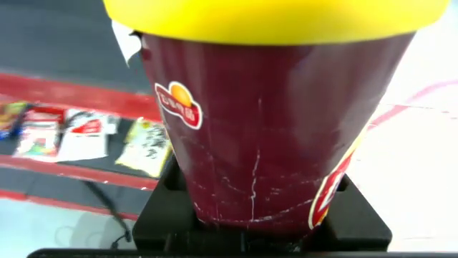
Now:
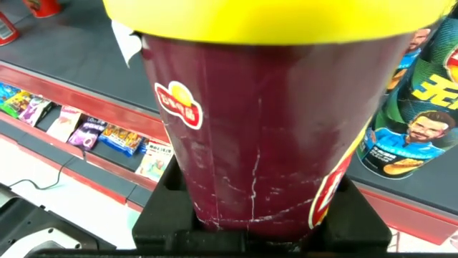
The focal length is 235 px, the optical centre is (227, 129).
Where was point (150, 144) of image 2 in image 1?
[28, 122]
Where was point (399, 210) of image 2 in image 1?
hidden
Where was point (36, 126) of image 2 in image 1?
out of view
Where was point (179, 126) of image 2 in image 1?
on the gripper
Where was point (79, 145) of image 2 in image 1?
out of view
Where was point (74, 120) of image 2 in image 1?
out of view
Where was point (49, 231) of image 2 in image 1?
out of view
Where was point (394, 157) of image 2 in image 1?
hidden
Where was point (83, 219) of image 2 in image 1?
out of view
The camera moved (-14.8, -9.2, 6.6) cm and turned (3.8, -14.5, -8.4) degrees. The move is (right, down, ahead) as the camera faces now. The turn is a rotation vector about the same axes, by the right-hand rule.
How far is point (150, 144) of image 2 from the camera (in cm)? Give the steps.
In image 1: (28, 122)
Lens distortion: small
Without the rotation = (28, 122) rotated by (-3.8, 14.5, 8.4) degrees = (115, 117)
Shift in x = 115 - 150 = -35 px
Pixels from centre = 115 - 227 = -112 px
Depth = (focal length * move right - pixels from centre * move ahead) / shift = (235 * (-14.8) - (-112) * 6.6) / (-35) = (-3478 - (-739.2)) / (-35) = -2738.8 / (-35) = 78.3 cm
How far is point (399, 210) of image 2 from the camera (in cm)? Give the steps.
In image 1: hidden, so can't triangulate
Estimated depth: about 25.7 cm
